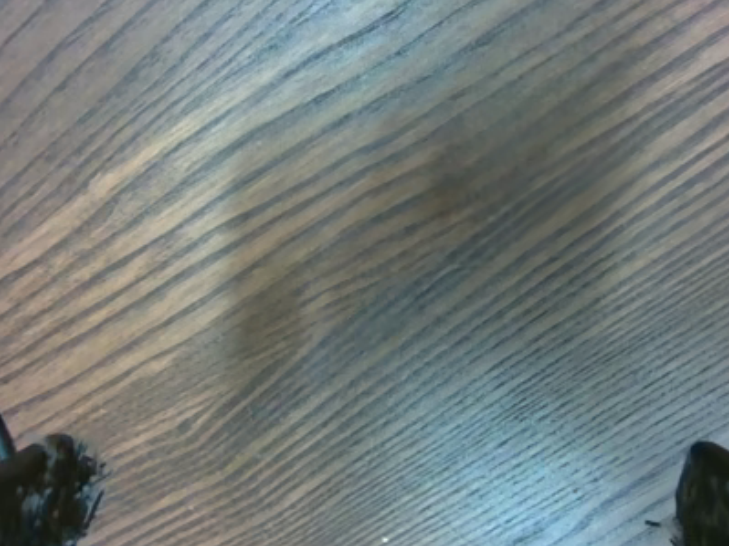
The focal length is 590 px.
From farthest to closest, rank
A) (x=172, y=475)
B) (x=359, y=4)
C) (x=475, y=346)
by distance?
(x=172, y=475)
(x=475, y=346)
(x=359, y=4)

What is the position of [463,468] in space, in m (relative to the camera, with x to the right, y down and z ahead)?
(0.031, 0.060, 0.184)

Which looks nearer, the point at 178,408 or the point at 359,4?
the point at 359,4

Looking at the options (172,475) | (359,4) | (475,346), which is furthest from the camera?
(172,475)

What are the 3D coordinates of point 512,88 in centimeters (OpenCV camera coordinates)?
(3.9, -4.9, 15.2)

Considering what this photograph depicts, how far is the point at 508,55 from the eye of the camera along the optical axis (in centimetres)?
15.0

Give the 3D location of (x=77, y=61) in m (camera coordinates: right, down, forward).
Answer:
(-0.078, -0.058, 0.162)

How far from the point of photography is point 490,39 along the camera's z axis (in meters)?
0.15

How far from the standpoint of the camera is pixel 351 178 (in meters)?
0.16

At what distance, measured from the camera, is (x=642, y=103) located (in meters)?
0.15

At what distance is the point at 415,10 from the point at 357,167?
4.3cm

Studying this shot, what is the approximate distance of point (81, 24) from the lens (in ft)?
0.52

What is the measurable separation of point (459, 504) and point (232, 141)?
130 mm

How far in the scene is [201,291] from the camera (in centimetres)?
17.7

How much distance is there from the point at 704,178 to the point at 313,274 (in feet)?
0.36

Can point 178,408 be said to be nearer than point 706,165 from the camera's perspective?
No

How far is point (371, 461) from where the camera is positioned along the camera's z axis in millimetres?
186

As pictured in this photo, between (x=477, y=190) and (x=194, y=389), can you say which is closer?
(x=477, y=190)

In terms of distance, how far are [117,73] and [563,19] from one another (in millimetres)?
119

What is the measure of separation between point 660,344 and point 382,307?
0.08 metres

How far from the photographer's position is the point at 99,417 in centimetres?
19.1

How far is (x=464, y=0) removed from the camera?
14.8 cm

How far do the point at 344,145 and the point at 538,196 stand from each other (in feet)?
0.18
